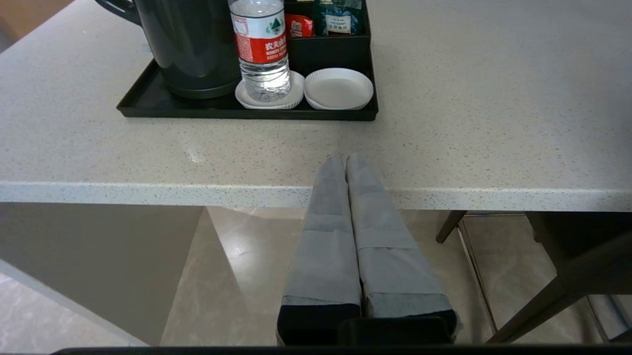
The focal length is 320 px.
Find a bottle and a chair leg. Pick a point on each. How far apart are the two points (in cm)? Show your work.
Bottle: pixel (257, 15), depth ≈ 35.7 cm
Chair leg: pixel (442, 237), depth ≈ 117.6 cm
Offset across the image ≈ 65.9 cm
Depth offset = 117.6 - 35.7 = 81.9 cm
Distance = √(offset across the image² + depth offset²) = √(65.9² + 81.9²) = 105.1 cm
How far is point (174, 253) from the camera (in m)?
1.133
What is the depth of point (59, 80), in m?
0.508
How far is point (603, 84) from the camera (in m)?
0.476
